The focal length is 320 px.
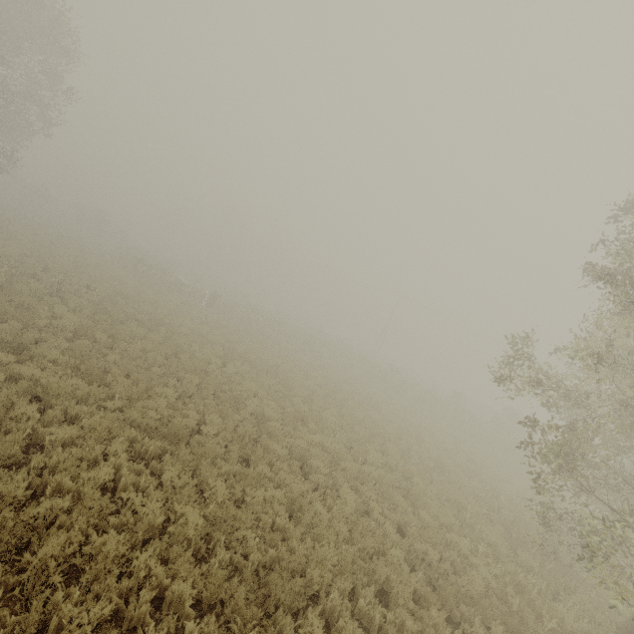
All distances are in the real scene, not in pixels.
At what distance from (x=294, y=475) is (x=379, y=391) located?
18880 millimetres

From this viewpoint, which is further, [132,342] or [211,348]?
[211,348]

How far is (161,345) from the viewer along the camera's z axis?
45.9 feet

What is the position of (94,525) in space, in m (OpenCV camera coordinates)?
(-3.70, 3.47, 5.31)

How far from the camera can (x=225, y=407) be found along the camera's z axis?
34.7ft

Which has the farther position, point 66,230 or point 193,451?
point 66,230

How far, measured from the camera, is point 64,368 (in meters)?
8.92

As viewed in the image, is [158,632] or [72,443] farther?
[72,443]

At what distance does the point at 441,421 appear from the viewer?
2580 cm

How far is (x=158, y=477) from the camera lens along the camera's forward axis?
7.04 meters

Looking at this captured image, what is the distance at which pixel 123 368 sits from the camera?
10284 mm

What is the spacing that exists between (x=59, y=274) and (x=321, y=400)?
15267 millimetres

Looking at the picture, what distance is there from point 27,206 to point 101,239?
10.7 m

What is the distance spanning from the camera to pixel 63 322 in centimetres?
1122

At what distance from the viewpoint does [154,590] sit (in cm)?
444

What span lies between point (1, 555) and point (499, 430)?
31.9 meters

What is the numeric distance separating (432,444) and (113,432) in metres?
15.8

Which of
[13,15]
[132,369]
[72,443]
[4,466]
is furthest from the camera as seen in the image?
[13,15]

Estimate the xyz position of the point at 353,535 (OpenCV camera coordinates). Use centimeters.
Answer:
(85, 510, 746)

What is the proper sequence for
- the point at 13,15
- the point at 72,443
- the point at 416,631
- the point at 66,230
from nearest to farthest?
the point at 416,631 → the point at 72,443 → the point at 13,15 → the point at 66,230
